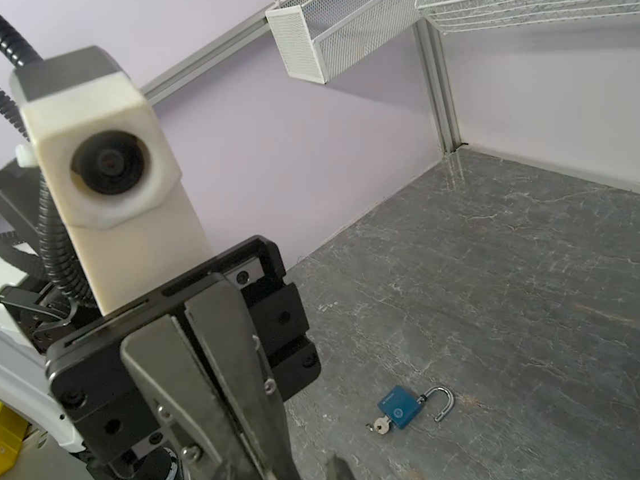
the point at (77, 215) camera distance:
9.9cm
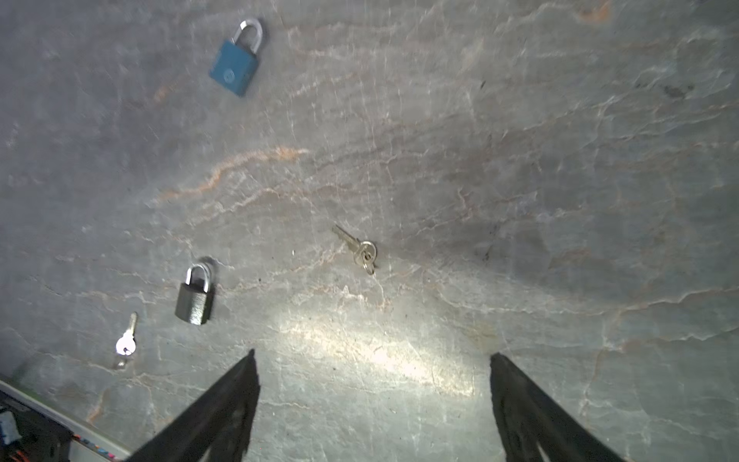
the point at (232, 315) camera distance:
23.7cm
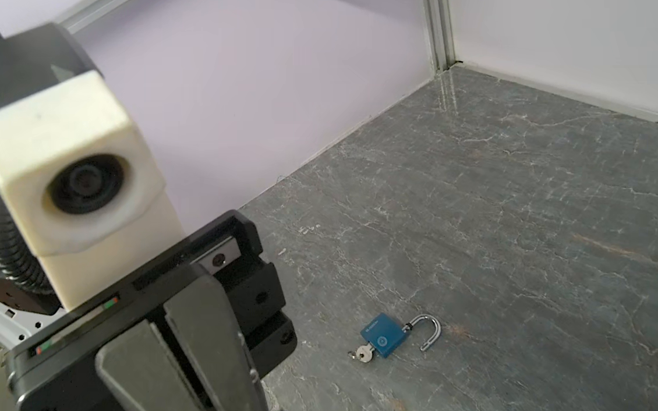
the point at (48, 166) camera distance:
7.2cm
